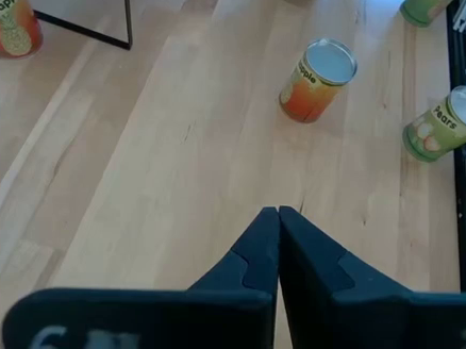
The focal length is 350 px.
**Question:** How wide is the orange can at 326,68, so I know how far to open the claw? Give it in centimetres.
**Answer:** 5.9 cm

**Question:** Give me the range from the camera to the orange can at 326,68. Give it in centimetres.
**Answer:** 41.0 cm

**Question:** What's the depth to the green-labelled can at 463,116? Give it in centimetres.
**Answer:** 43.2 cm

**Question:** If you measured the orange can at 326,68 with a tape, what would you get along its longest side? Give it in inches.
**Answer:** 4.5 in

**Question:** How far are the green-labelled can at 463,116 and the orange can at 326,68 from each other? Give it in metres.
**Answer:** 0.189 m

